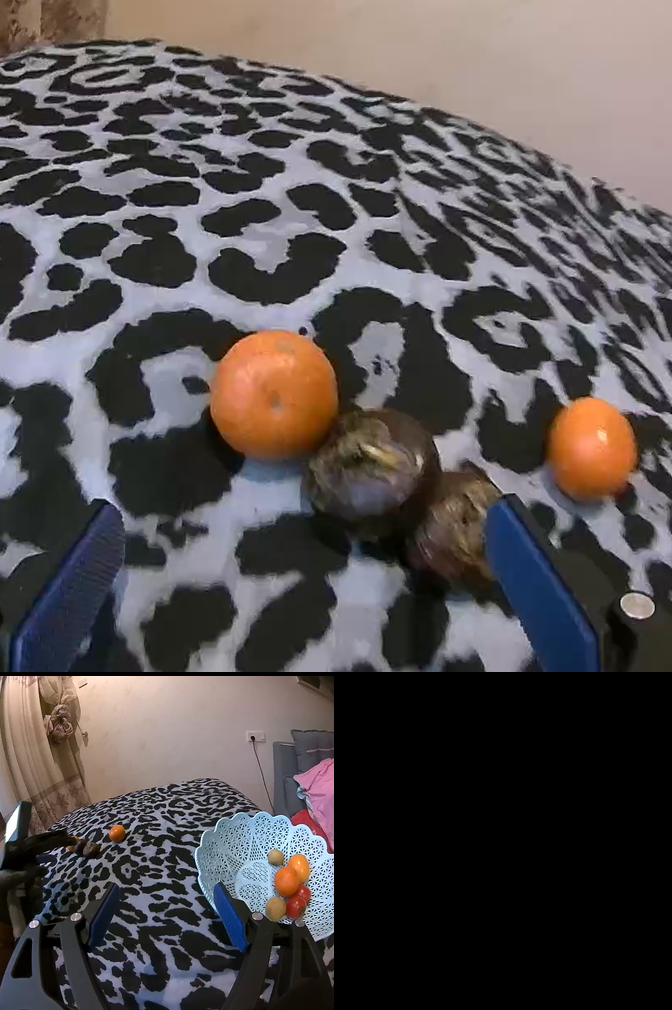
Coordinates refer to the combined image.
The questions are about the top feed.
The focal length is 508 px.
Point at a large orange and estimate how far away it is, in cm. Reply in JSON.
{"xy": [274, 393], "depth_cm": 14.5}
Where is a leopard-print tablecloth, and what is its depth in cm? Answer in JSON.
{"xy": [63, 282], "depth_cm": 18.1}
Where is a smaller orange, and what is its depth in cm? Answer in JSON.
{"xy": [592, 449], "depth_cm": 16.8}
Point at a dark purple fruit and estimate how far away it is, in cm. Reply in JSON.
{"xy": [369, 467], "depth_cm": 13.9}
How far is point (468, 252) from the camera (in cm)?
26.0
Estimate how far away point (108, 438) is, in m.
0.152
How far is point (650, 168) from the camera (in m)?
0.947
